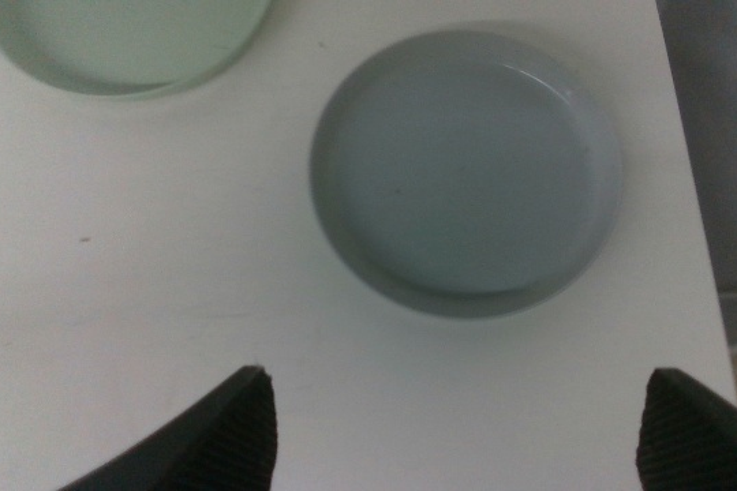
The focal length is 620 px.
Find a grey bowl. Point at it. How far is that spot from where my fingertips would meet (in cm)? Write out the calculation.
Where the fingertips would meet: at (461, 408), depth: about 11.9 cm
Grey bowl: at (467, 172), depth: about 39.2 cm
Ahead = object depth - fingertip depth = 39.2 - 11.9 = 27.3 cm
Right of the fingertips: about 1.9 cm
Down from the fingertips: about -7.7 cm
Distance = sqrt(ahead^2 + right^2 + down^2) = sqrt(27.3^2 + 1.9^2 + (-7.7)^2) = 28.4 cm
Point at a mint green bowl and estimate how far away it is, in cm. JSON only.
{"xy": [127, 40], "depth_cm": 41.2}
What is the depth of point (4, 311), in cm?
35.5
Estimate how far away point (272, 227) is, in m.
0.378
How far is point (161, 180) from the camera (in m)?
0.384
